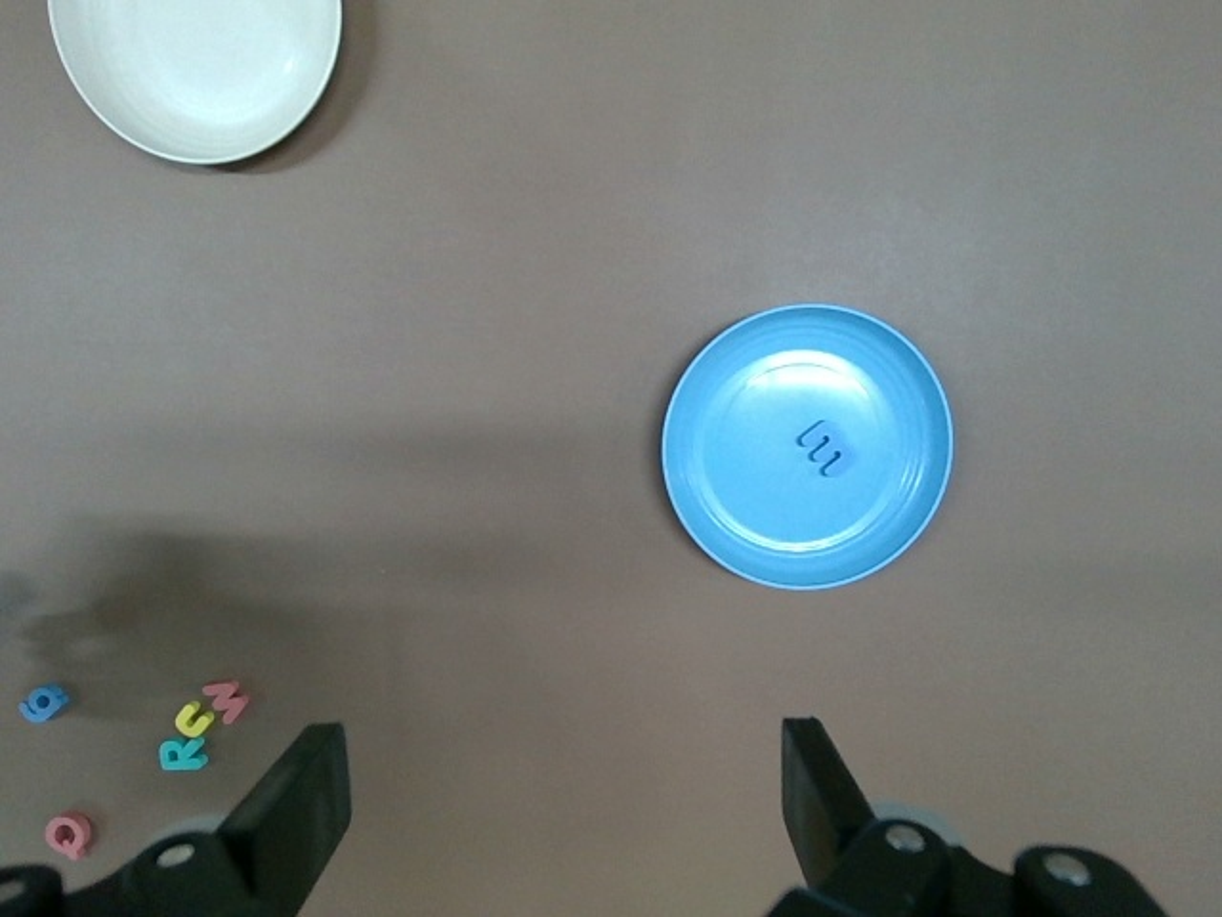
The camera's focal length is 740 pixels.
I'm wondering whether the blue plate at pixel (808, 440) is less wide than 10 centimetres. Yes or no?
No
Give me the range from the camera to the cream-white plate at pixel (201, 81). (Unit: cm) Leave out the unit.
51.6
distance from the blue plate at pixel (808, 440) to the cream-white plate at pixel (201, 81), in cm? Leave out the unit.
49.7
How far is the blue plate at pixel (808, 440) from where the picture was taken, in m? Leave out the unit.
0.520
